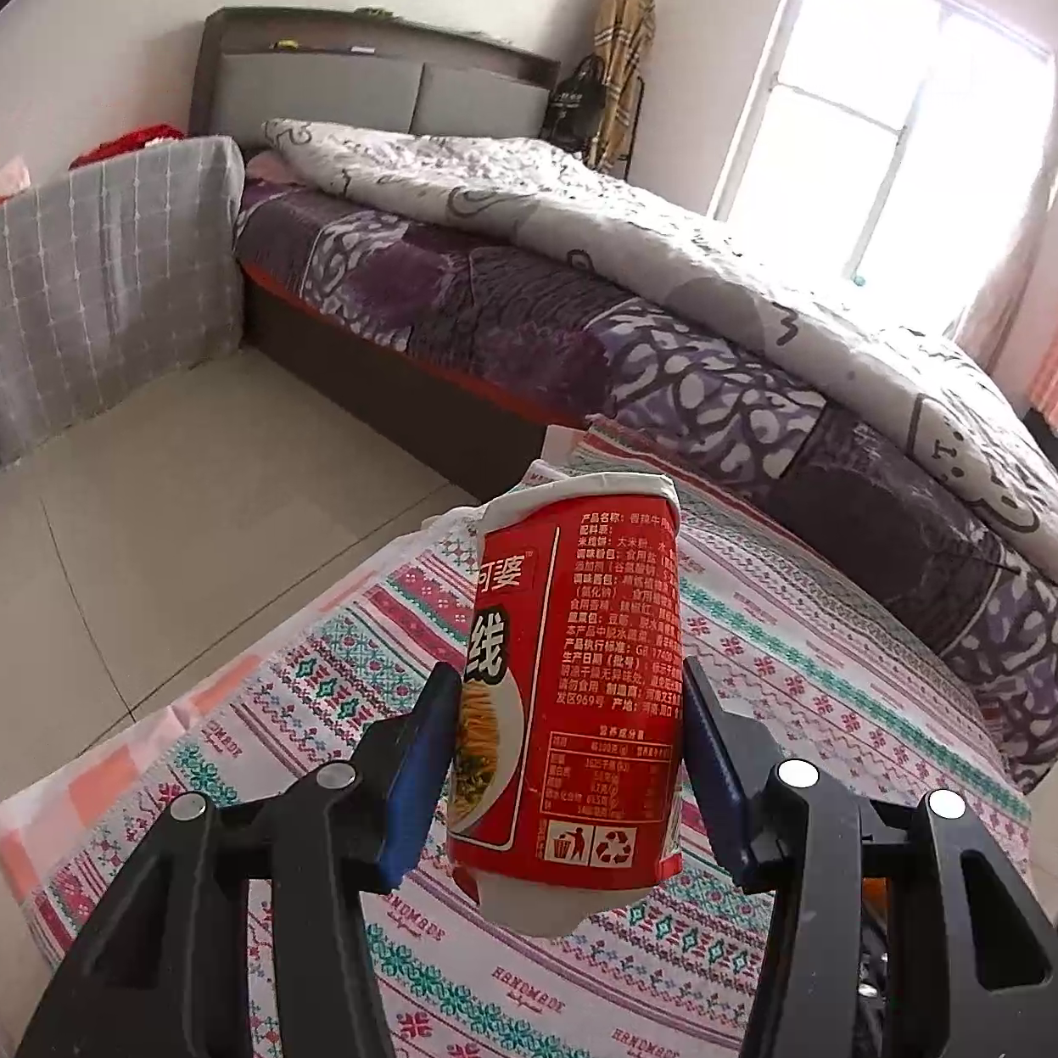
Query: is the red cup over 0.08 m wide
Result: No
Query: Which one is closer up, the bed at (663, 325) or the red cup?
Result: red cup
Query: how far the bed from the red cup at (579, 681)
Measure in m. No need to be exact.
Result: 0.57
